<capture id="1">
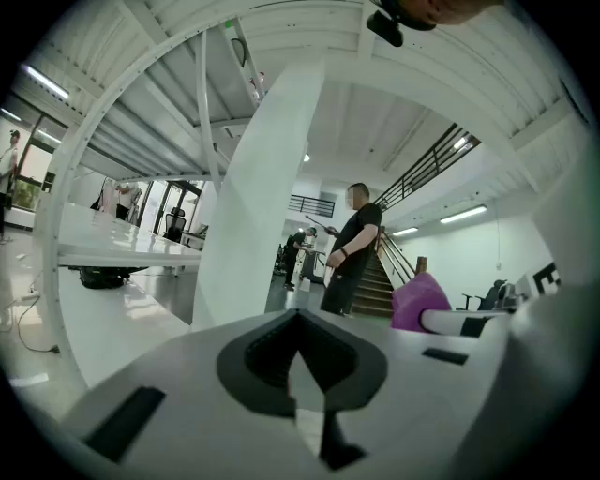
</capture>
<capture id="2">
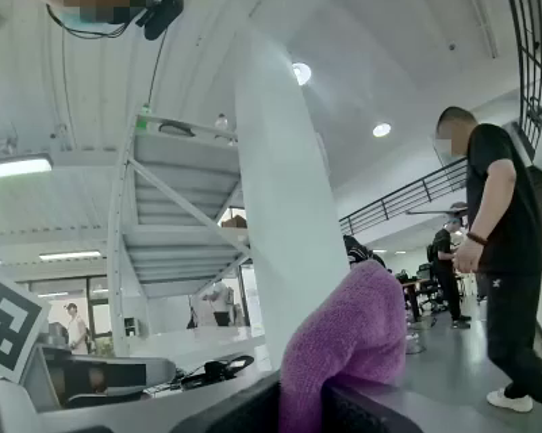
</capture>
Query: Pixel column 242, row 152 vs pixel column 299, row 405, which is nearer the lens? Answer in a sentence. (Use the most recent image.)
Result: Of pixel column 242, row 152 and pixel column 299, row 405, nearest the camera position is pixel column 299, row 405.
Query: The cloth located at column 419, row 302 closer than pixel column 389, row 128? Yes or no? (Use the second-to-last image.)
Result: Yes.
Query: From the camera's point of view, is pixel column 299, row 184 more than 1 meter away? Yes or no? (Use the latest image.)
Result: No.
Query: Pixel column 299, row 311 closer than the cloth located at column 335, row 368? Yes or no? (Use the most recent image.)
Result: No.
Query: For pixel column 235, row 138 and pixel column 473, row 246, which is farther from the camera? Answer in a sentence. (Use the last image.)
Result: Of the two, pixel column 235, row 138 and pixel column 473, row 246, the farther is pixel column 235, row 138.
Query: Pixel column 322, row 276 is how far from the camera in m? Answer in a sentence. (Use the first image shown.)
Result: The distance from the camera to pixel column 322, row 276 is 4.16 meters.
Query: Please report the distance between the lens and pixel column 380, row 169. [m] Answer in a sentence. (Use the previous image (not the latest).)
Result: Pixel column 380, row 169 is at a depth of 5.25 meters.
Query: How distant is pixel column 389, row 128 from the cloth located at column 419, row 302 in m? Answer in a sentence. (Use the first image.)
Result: From the cloth located at column 419, row 302 to pixel column 389, row 128 it is 5.43 meters.
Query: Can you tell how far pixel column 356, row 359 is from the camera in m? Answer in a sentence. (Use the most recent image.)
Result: Pixel column 356, row 359 has a depth from the camera of 0.08 meters.
